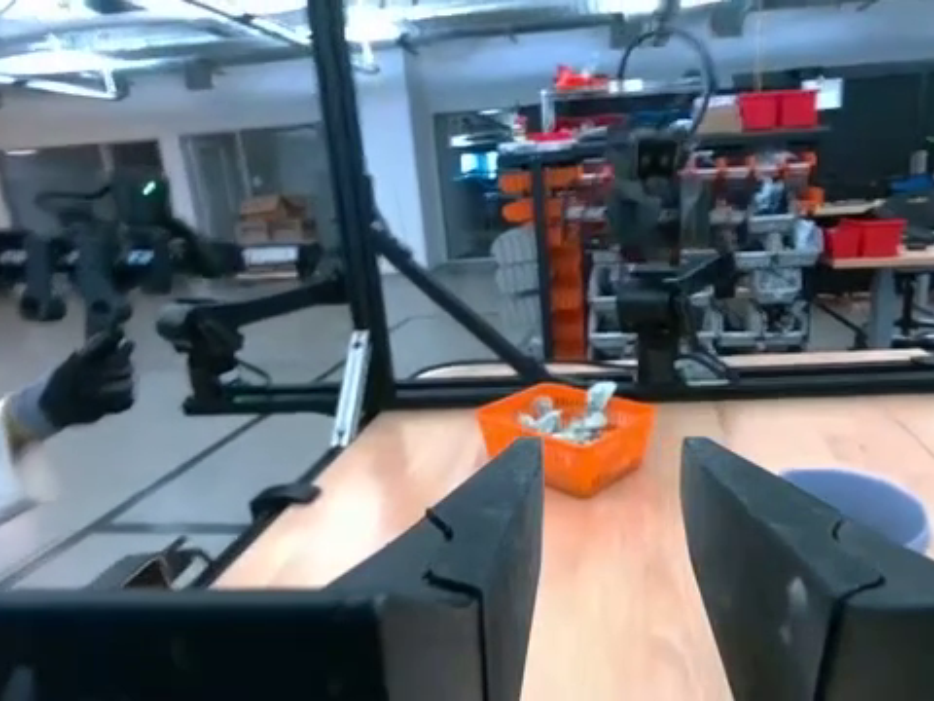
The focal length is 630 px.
find the forward offset of the orange bin located at 580,468 from the fingertips along the gripper's pointing direction 14.9 in
